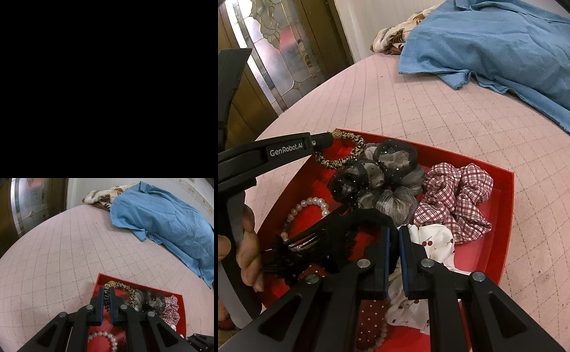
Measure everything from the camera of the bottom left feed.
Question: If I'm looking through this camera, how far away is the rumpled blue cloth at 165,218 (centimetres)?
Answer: 32.8 centimetres

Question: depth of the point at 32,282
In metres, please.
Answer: 0.143 metres

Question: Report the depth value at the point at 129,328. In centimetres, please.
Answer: 5.0 centimetres

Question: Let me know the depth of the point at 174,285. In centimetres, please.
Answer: 23.3 centimetres

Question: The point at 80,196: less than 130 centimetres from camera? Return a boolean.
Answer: true

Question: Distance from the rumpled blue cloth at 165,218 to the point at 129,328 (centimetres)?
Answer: 48.5 centimetres

